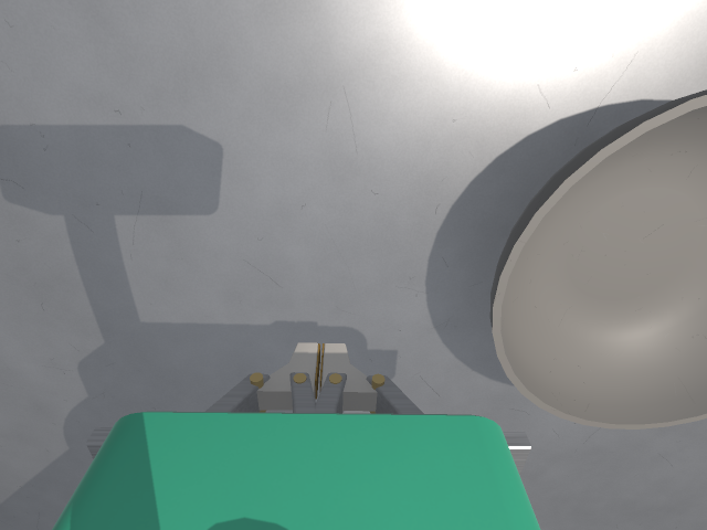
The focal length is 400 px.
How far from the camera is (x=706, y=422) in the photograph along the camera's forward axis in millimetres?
227

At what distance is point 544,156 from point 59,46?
17.6 cm

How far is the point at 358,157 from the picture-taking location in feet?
0.504

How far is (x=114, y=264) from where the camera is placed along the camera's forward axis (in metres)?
0.178

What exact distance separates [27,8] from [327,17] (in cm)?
9.8

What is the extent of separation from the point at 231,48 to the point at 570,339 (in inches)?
7.26

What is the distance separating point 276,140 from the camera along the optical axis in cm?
15.1

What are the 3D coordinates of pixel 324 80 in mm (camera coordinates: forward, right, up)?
(140, -10, 65)

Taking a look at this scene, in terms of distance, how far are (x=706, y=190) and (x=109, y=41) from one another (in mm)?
225

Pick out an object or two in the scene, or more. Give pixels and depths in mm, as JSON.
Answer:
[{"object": "bowl", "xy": [613, 278], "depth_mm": 175}]

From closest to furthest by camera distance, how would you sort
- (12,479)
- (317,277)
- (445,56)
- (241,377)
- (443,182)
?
(445,56)
(443,182)
(317,277)
(241,377)
(12,479)

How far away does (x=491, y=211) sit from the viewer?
0.539 feet

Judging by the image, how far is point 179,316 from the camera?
192 mm

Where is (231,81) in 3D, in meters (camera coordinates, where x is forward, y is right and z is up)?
(0.141, -0.043, 0.065)

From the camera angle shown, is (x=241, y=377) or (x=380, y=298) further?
(x=241, y=377)

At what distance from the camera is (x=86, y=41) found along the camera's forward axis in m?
0.135

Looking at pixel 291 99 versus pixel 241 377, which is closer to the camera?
pixel 291 99

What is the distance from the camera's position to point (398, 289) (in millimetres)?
183
